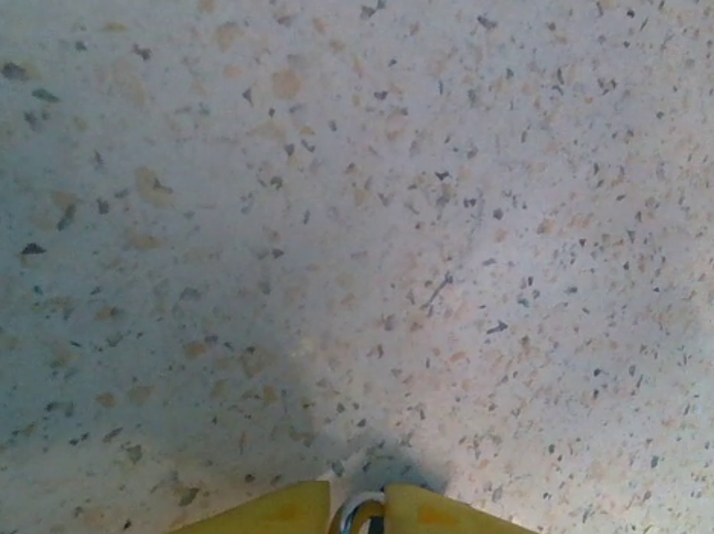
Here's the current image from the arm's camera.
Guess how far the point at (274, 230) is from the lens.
roughly 3.5 inches
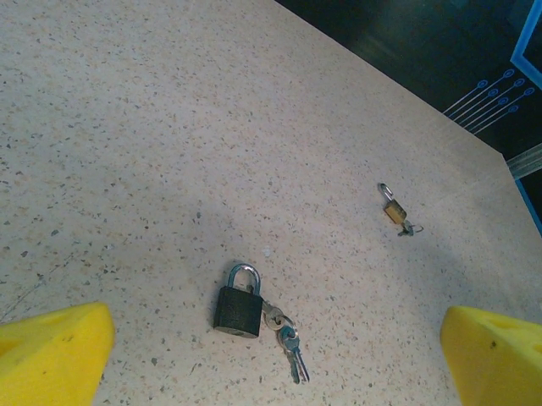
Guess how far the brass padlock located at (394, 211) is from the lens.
roughly 15.5 inches
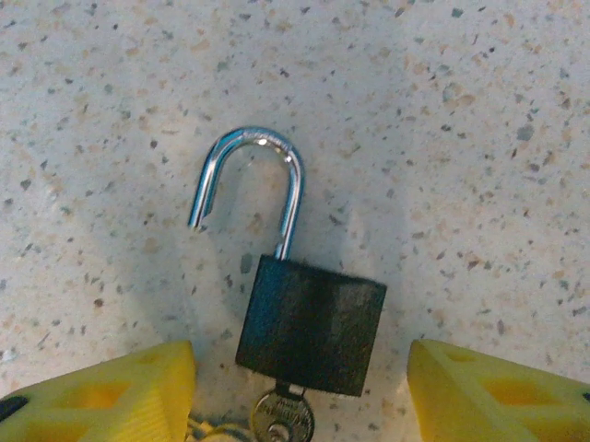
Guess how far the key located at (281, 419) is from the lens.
roughly 3.7 inches
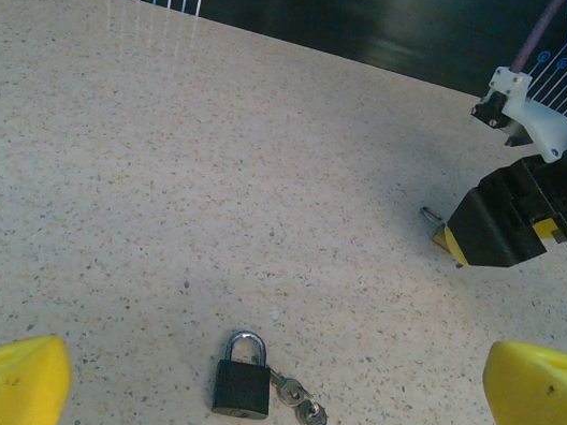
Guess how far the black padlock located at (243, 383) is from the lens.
roughly 9.5 inches
